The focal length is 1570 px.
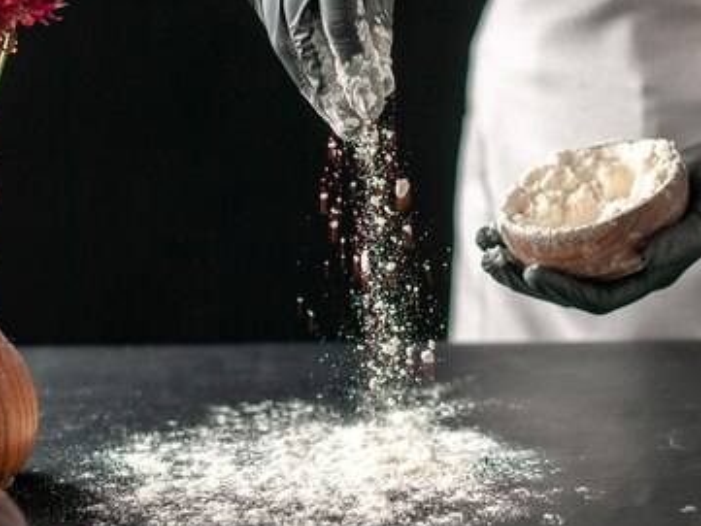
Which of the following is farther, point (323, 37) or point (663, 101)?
point (663, 101)

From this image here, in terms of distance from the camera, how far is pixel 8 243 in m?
2.63

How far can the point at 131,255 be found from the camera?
8.64 feet

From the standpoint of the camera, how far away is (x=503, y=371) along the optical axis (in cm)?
155

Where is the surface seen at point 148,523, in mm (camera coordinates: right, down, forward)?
(-150, 193, 1179)

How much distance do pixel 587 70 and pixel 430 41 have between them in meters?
0.72

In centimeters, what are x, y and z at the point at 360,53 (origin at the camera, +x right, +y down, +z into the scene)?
(1, -18, 136)

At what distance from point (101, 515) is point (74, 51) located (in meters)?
1.46

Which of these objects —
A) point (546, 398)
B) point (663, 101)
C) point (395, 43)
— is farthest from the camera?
point (395, 43)

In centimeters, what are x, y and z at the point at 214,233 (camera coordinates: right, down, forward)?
(-23, -5, 262)

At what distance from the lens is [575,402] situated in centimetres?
145

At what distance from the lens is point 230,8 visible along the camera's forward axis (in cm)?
252

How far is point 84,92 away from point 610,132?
1.02m

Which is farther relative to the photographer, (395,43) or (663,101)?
(395,43)

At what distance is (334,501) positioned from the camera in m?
1.21

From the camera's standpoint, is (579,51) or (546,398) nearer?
(546,398)

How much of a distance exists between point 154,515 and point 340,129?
39cm

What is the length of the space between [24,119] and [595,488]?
1570 millimetres

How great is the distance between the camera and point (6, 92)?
2542mm

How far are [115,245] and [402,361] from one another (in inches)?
46.8

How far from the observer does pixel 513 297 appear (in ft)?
6.46

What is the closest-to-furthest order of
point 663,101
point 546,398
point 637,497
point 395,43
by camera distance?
1. point 637,497
2. point 546,398
3. point 663,101
4. point 395,43

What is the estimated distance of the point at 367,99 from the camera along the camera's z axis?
53.7 inches
